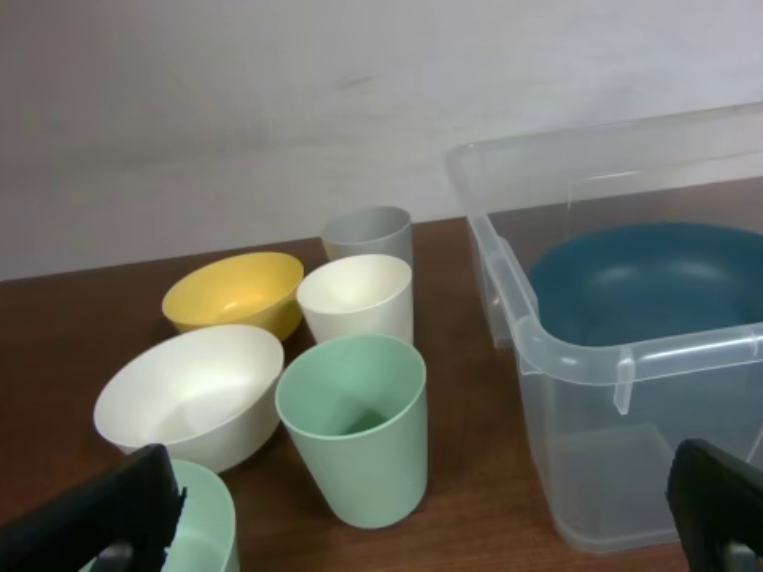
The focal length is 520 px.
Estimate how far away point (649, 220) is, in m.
0.44
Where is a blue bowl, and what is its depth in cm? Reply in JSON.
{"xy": [638, 283], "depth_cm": 41.1}
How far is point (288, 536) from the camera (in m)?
0.27
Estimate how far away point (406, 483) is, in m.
0.26
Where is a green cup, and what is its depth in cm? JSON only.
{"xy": [352, 399], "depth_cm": 29.6}
